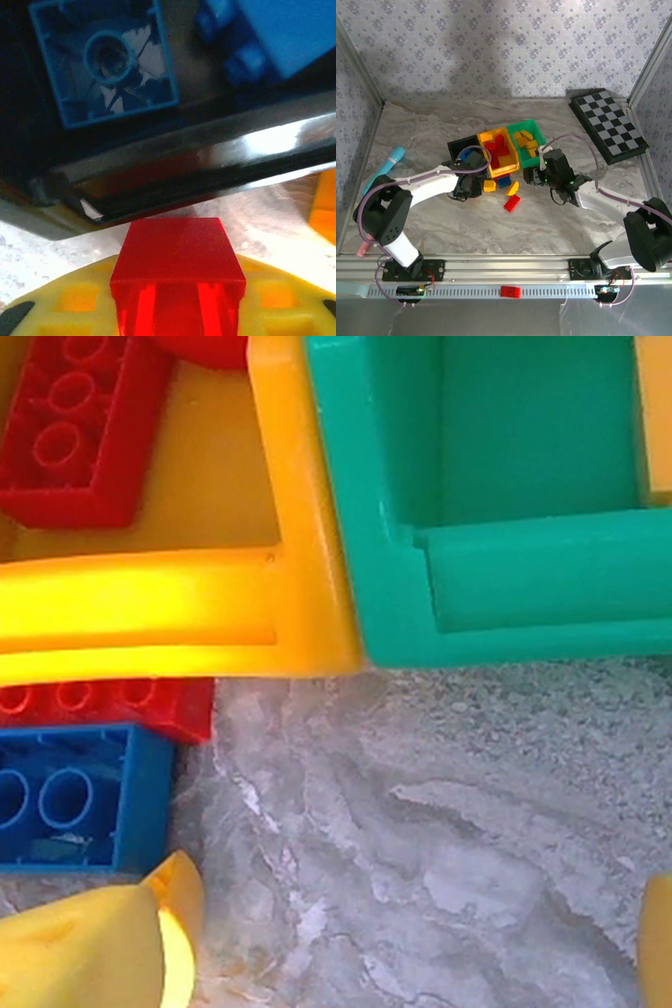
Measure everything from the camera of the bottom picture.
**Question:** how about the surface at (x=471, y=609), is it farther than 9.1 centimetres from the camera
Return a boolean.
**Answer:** true

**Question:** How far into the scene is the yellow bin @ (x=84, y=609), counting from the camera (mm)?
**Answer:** Around 184 millimetres.

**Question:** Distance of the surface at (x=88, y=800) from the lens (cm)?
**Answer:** It's 19.2 centimetres away.

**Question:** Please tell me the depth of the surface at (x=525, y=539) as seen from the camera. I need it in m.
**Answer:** Maybe 0.153 metres.

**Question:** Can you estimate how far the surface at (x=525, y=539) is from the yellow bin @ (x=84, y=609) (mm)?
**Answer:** Approximately 93 millimetres.

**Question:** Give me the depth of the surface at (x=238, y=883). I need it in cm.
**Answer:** 19.9 centimetres or so.

